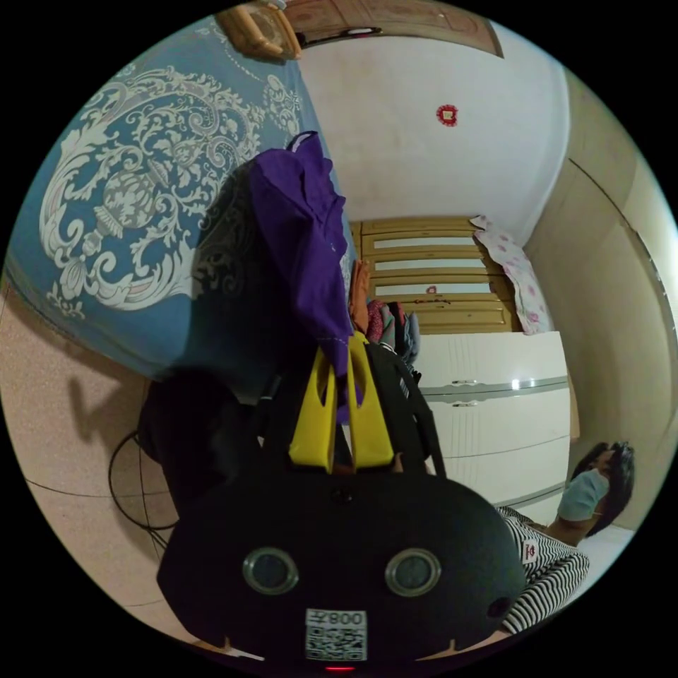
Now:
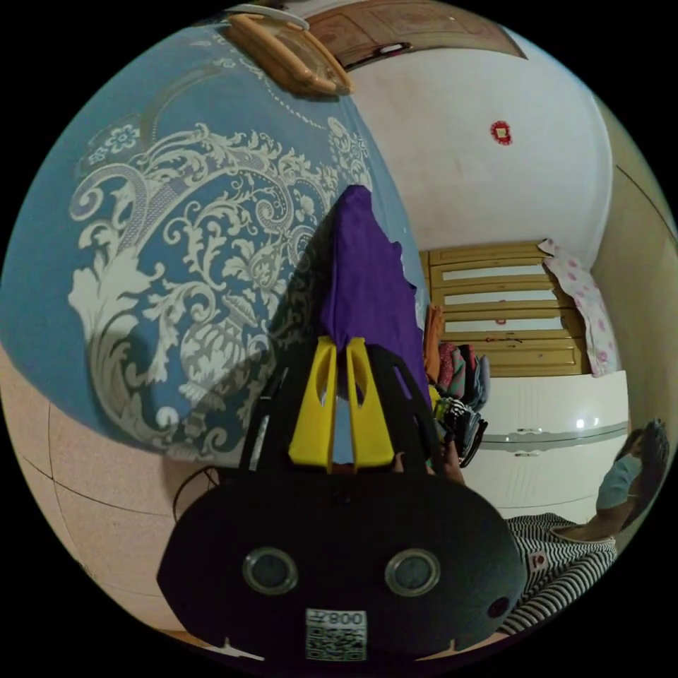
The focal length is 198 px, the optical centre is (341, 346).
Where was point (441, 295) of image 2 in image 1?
[371, 262]
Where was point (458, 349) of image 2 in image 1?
[386, 305]
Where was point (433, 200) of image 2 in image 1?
[368, 171]
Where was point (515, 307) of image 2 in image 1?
[443, 273]
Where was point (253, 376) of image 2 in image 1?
[154, 223]
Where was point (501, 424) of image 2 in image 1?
[435, 376]
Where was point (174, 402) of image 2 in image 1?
[85, 218]
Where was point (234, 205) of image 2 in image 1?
[174, 112]
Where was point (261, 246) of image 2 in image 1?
[186, 139]
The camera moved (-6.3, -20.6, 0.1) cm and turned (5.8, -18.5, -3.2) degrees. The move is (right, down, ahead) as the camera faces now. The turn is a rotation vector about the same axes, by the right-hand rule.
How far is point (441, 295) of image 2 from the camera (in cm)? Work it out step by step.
Same point in image 1: (371, 262)
Lens distortion: too large to triangulate
Depth by eye: about 278.3 cm
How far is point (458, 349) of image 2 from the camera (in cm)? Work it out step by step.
Same point in image 1: (386, 305)
Lens distortion: too large to triangulate
Depth by eye: about 176.2 cm
